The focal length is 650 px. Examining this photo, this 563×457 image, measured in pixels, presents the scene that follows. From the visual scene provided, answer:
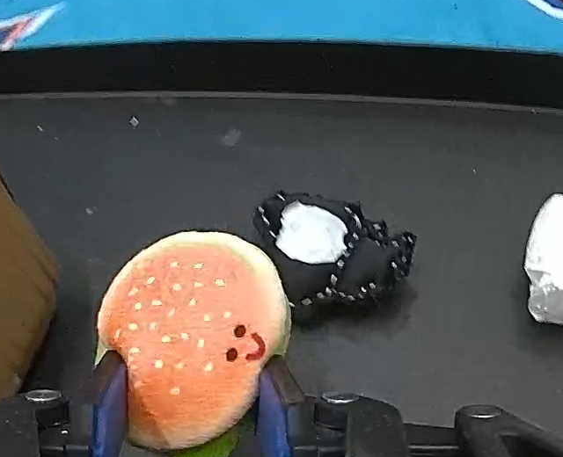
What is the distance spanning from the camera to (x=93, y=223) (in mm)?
296

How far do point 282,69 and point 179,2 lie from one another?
0.458ft

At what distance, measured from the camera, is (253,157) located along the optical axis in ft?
1.003

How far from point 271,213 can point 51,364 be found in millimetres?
108

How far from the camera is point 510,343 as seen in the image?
232 mm

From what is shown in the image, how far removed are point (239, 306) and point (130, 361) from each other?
26 mm

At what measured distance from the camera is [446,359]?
232 mm

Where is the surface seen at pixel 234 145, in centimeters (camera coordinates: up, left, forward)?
(4.0, 2.2, 31.4)

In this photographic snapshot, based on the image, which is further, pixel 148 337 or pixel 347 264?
pixel 347 264

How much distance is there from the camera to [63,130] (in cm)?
34.0

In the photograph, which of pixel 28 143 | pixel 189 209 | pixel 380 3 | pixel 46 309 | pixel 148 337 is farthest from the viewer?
pixel 380 3

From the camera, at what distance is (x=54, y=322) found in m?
0.263

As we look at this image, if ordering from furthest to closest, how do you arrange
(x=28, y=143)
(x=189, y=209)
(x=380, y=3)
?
(x=380, y=3), (x=28, y=143), (x=189, y=209)

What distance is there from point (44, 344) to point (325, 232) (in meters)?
0.123

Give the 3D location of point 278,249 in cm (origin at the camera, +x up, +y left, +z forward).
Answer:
(-0.8, 0.1, 24.8)

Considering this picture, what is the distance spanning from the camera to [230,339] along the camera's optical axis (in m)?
0.135

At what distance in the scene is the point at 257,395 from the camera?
131 millimetres

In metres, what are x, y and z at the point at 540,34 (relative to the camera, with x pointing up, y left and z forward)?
(0.108, -0.150, 0.342)

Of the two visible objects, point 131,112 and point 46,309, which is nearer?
point 46,309

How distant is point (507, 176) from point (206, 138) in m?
0.145

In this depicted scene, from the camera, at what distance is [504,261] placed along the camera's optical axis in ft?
0.830

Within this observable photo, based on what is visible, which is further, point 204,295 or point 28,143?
point 28,143

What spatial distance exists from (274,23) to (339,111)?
10.2 cm
